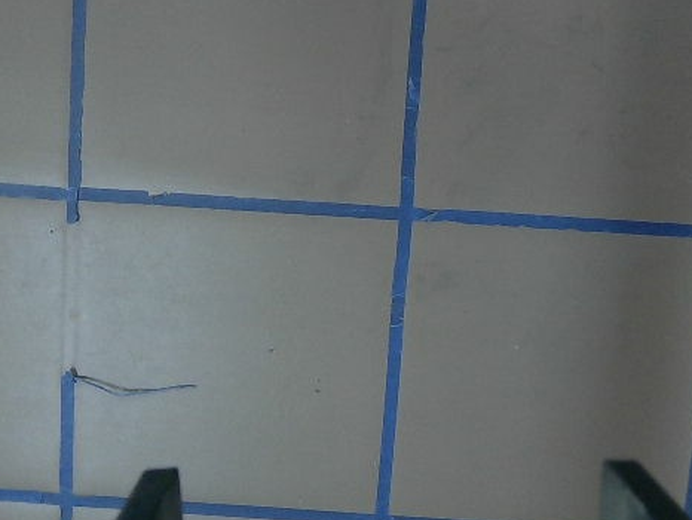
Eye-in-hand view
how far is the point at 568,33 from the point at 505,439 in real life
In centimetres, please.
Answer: About 30.4cm
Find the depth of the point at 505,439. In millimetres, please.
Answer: About 535mm
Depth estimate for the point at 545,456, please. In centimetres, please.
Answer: About 53.7cm
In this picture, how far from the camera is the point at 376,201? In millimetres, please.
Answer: About 507mm
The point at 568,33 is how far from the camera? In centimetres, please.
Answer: About 49.0cm
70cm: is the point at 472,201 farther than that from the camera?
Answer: No
